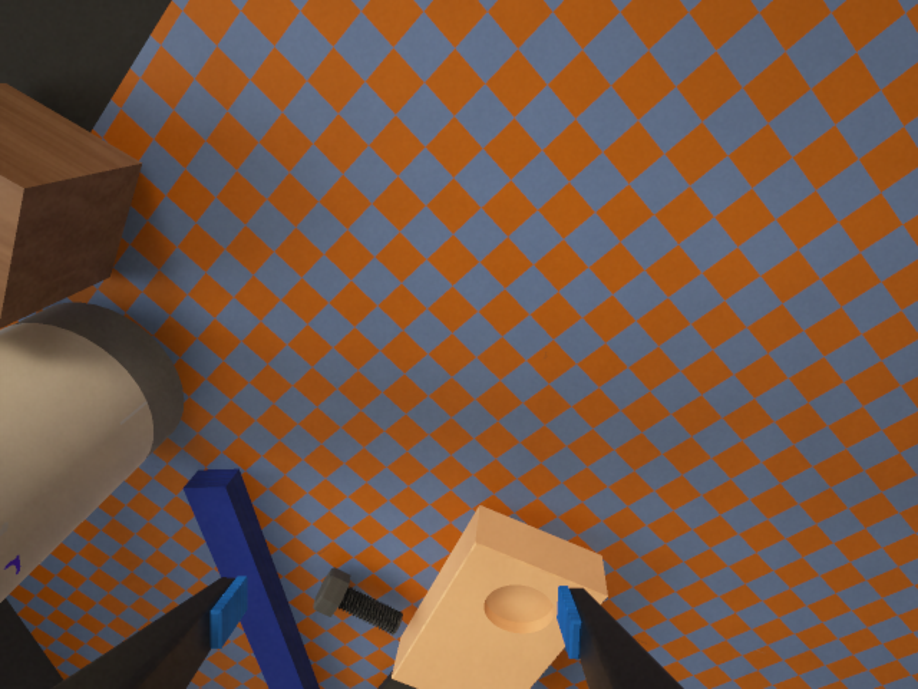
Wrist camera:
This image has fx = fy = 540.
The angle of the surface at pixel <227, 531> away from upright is 90°.
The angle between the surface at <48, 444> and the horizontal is 90°.
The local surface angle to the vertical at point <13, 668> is 0°.
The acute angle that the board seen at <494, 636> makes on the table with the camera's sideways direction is 67°.
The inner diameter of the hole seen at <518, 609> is 2 cm.
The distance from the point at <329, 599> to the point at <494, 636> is 5 cm.
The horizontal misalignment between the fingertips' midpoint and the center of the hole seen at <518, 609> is 5 cm.
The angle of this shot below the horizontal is 63°.
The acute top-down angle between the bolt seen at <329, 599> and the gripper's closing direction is 28°.
